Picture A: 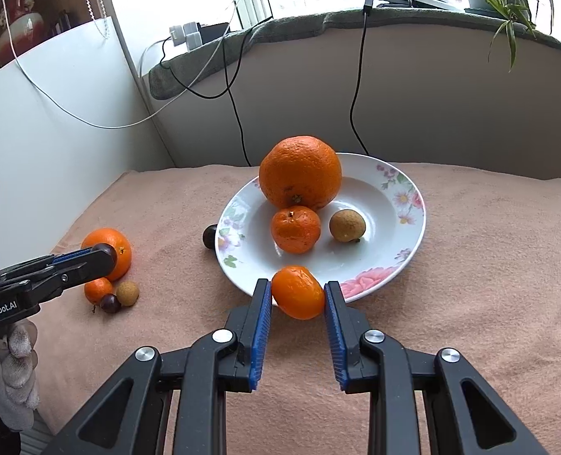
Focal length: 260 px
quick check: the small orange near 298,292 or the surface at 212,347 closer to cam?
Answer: The surface at 212,347, by the look of it.
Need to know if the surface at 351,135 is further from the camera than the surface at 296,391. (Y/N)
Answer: Y
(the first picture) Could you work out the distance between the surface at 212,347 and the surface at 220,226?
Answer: Somewhere around 0.163 m.
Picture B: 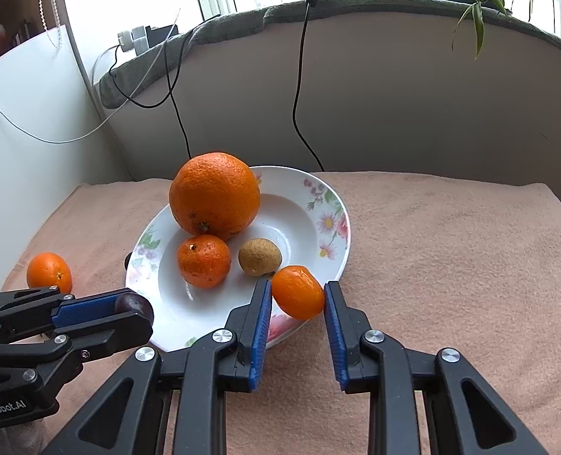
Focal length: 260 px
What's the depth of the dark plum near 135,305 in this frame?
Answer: 0.115 m, roughly.
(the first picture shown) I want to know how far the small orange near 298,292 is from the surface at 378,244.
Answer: 0.108 m or so.
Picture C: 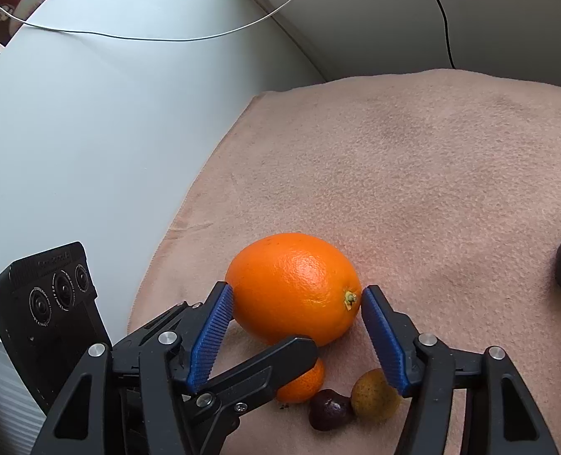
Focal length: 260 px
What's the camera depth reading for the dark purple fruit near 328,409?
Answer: 0.100 m from the camera.
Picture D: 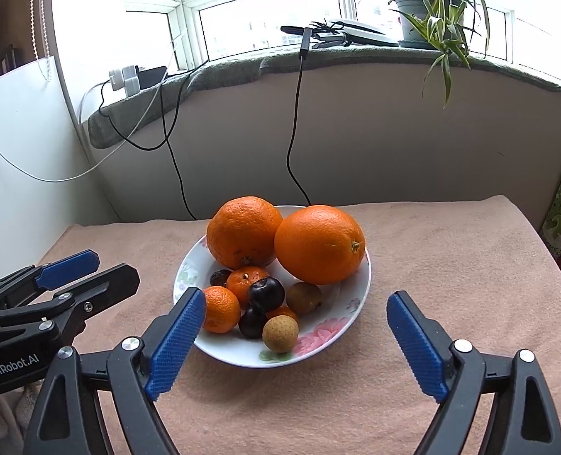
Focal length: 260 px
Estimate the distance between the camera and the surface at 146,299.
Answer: I'd estimate 0.254 m.
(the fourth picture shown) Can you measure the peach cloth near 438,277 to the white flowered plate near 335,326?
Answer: 0.122 m or so.
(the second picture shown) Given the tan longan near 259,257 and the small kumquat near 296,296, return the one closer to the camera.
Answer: The small kumquat is the nearer one.
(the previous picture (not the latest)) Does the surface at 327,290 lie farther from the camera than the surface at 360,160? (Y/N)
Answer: N
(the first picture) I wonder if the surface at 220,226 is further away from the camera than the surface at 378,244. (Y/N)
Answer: Y
